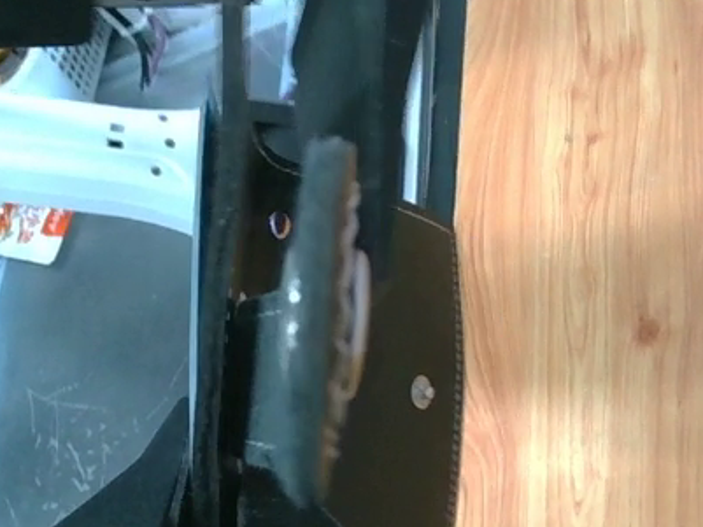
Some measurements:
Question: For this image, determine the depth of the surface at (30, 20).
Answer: 0.171 metres.

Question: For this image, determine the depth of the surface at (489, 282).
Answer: 0.486 metres.

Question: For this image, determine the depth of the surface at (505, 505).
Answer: 0.425 metres.

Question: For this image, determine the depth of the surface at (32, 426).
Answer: 0.637 metres.

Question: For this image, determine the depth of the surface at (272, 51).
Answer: 0.682 metres.

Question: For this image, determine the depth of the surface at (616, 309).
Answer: 0.443 metres.

